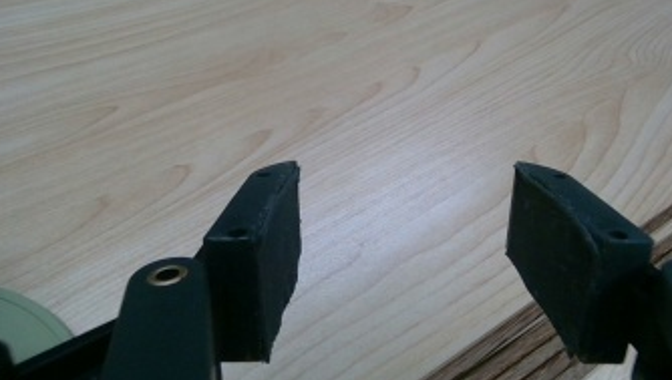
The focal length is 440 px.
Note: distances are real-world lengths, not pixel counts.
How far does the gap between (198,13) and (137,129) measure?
0.116m

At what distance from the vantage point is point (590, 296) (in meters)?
0.070

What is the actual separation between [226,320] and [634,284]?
6.8 centimetres

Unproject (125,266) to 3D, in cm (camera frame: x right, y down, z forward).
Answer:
(-9.7, 3.5, 20.9)

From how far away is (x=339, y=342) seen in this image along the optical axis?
0.194m

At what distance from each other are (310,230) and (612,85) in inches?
9.90

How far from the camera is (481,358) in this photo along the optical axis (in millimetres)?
191

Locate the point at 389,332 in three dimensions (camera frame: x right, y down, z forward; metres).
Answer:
(0.024, 0.064, 0.197)

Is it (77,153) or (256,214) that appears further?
(77,153)

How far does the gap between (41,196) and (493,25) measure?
1.068 feet

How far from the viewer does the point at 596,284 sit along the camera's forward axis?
6.9 cm

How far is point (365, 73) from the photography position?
0.295m

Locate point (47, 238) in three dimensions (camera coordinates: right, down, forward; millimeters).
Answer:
(-136, 23, 214)

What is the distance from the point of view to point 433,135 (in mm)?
267

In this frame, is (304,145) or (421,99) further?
(421,99)

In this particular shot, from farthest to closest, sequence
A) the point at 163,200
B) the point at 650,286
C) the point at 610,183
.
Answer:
the point at 610,183 → the point at 163,200 → the point at 650,286

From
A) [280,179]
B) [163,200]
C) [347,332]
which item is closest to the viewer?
[280,179]

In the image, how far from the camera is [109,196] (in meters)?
0.229

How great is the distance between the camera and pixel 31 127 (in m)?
0.251

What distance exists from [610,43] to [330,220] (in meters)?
0.286

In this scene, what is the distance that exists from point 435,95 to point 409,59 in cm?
3.9

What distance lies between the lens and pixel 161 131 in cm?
25.5
